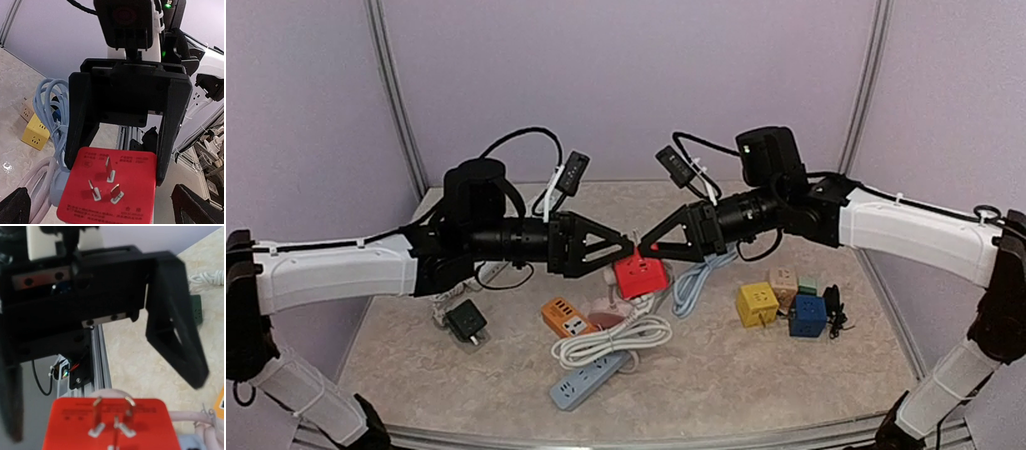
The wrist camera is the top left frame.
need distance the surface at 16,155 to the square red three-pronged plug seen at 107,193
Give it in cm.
33.4
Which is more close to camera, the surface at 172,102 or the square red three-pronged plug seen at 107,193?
square red three-pronged plug seen at 107,193
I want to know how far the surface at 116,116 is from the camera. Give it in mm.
175
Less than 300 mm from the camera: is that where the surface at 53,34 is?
nope
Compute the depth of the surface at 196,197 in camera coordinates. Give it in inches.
3.0
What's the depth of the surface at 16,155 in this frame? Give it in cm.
34.6
